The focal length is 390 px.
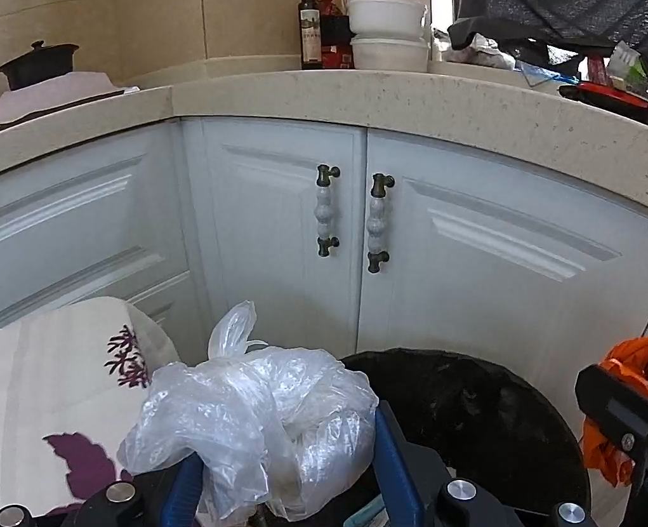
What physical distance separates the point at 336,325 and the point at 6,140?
22.82 inches

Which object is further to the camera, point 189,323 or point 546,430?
point 189,323

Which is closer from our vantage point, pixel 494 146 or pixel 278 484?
pixel 278 484

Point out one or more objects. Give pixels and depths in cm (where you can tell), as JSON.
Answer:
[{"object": "crumpled clear plastic bag", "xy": [259, 424]}, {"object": "black bin", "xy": [548, 421], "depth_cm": 29.0}, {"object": "orange plastic bag", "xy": [643, 376]}]

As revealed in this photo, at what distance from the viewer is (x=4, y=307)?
483 millimetres

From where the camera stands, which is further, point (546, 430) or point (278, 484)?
point (546, 430)

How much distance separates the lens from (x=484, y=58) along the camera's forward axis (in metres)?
0.729

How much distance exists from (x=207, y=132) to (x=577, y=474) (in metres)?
0.672

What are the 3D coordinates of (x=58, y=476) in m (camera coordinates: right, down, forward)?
(-0.148, 0.115, 0.155)

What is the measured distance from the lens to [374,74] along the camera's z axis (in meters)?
0.350

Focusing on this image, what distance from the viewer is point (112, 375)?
232 mm

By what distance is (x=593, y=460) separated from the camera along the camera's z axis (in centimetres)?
10.2

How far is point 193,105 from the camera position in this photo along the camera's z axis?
0.576 metres

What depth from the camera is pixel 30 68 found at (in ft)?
1.879

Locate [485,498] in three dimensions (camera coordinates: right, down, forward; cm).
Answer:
(3.6, 4.8, 6.7)

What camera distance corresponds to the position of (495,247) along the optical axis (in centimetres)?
36.5

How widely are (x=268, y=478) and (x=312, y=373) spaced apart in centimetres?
3.4

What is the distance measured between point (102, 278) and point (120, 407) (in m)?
0.505
